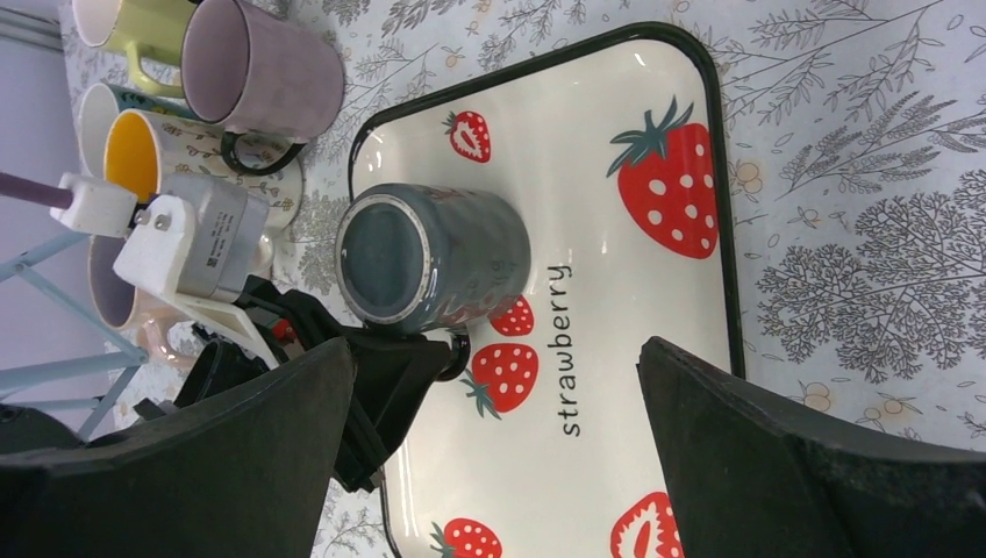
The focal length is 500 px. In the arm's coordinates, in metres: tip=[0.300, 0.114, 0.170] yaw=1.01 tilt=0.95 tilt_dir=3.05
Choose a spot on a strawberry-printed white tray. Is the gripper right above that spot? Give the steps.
Strawberry-printed white tray: at (524, 477)
Where the gripper would land: (651, 301)
Error right in the image ≈ -0.083 m
Error up in the image ≈ -0.123 m
Image right, in the arm's axes = (cos(yaw), sin(yaw)) = (cos(1.01), sin(1.01)) = (0.532, 0.847)
Image up, in the arm's axes = (-sin(yaw), cos(yaw)) = (-0.847, 0.532)
Move = error right × image right + error up × image up = -0.083 × (0.532, 0.847) + (-0.123) × (-0.847, 0.532) = (0.060, -0.136) m
Target = tip + move = (0.300, 0.114) + (0.060, -0.136) = (0.360, -0.022) m
Distance to move = √(0.060² + (-0.136)²) = 0.149 m
Lined up (within 0.02 m)? 0.149 ≥ 0.02, so no
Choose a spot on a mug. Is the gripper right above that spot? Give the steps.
Mug: at (262, 69)
Where the gripper would land: (651, 301)
Error right in the image ≈ -0.242 m
Error up in the image ≈ 0.154 m
Image right, in the arm's axes = (cos(yaw), sin(yaw)) = (cos(1.01), sin(1.01)) = (0.532, 0.847)
Image up, in the arm's axes = (-sin(yaw), cos(yaw)) = (-0.847, 0.532)
Move = error right × image right + error up × image up = -0.242 × (0.532, 0.847) + 0.154 × (-0.847, 0.532) = (-0.259, -0.123) m
Target = tip + move = (0.300, 0.114) + (-0.259, -0.123) = (0.041, -0.009) m
Distance to move = √((-0.259)² + (-0.123)²) = 0.287 m
Lined up (within 0.02 m)? 0.287 ≥ 0.02, so no
